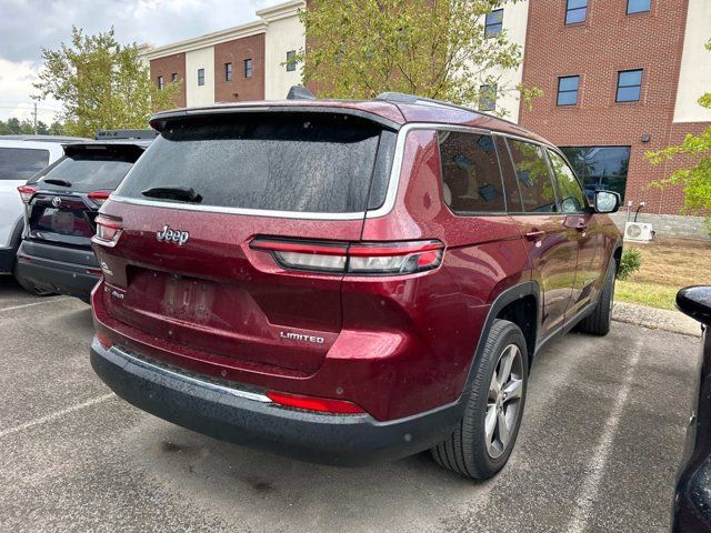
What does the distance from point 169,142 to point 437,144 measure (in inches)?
51.8

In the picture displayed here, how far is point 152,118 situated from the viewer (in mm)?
2678

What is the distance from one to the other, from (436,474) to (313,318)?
1368mm

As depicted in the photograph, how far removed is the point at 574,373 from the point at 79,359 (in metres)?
4.05

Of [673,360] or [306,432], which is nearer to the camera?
[306,432]

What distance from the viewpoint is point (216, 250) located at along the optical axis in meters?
2.05

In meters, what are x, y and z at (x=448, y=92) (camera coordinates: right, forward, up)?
(1.47, 8.38, 2.75)

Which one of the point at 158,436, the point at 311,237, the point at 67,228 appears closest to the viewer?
the point at 311,237

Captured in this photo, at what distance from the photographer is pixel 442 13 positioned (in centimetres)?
786

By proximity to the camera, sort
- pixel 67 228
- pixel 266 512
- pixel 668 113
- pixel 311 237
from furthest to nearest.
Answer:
pixel 668 113 → pixel 67 228 → pixel 266 512 → pixel 311 237

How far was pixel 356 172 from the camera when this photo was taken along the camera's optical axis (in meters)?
2.01

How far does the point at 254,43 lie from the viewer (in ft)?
108

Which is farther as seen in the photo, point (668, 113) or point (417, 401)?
point (668, 113)

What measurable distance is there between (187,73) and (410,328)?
40.3m

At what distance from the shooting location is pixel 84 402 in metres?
3.52

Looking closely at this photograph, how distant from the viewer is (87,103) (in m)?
16.2

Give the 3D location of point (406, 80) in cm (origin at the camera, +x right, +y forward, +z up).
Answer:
(78, 815, 286)

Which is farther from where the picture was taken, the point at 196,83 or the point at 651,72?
the point at 196,83

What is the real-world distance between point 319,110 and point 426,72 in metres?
6.51

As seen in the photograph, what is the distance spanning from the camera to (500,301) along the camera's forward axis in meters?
2.47

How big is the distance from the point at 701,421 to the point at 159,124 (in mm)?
2609

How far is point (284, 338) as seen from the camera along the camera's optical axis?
1.99m

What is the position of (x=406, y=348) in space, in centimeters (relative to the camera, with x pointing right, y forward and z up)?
(19, 195, -30)
